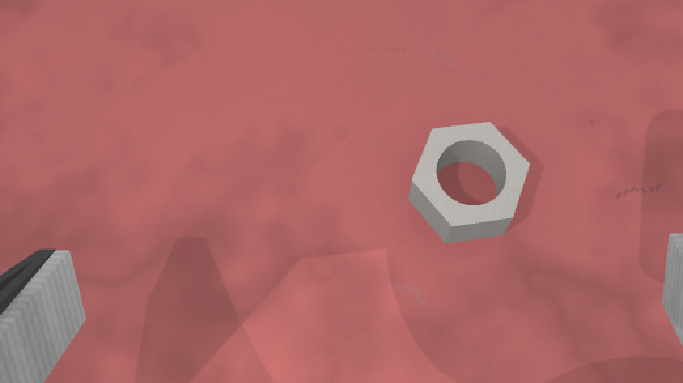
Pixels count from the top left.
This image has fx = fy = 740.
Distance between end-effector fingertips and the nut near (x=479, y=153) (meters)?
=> 0.041 m
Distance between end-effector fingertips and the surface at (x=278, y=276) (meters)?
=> 0.032 m
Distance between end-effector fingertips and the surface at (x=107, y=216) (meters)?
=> 0.057 m
